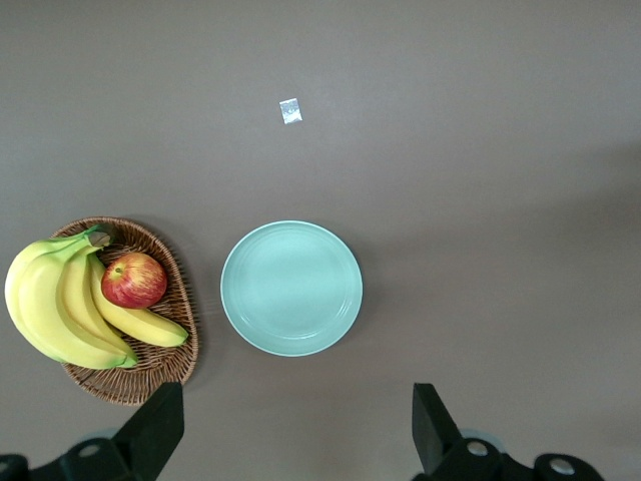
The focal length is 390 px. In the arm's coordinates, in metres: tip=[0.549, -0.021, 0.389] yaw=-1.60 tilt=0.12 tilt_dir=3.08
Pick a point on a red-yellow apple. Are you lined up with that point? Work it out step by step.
Red-yellow apple: pixel (134, 280)
Where the gripper would land: (317, 232)
Offset right in the image ≈ -0.229 m
Offset up in the image ≈ -0.046 m
Image right, in the arm's axes = (cos(yaw), sin(yaw)) = (cos(-1.60), sin(-1.60)) = (-0.029, -1.000)
Image up, in the arm's axes = (-sin(yaw), cos(yaw)) = (1.000, -0.029)
Move = offset right * image right + offset up * image up = -0.229 * (-0.029, -1.000) + (-0.046) * (1.000, -0.029) = (-0.039, 0.230) m
Target = tip + move = (0.549, -0.021) + (-0.039, 0.230) = (0.510, 0.209) m
Length of the move = sqrt((-0.039)^2 + 0.230^2) = 0.233 m
Lined up (within 0.02 m)? 0.233 >= 0.02, so no
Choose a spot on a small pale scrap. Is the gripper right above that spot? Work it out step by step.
Small pale scrap: pixel (290, 109)
Where the gripper would land: (317, 232)
Offset right in the image ≈ -0.032 m
Offset up in the image ≈ 0.164 m
Image right, in the arm's axes = (cos(yaw), sin(yaw)) = (cos(-1.60), sin(-1.60)) = (-0.029, -1.000)
Image up, in the arm's axes = (-sin(yaw), cos(yaw)) = (1.000, -0.029)
Move = offset right * image right + offset up * image up = -0.032 * (-0.029, -1.000) + 0.164 * (1.000, -0.029) = (0.165, 0.027) m
Target = tip + move = (0.549, -0.021) + (0.165, 0.027) = (0.714, 0.006) m
Length of the move = sqrt(0.165^2 + 0.027^2) = 0.167 m
Lined up (within 0.02 m)? 0.167 >= 0.02, so no
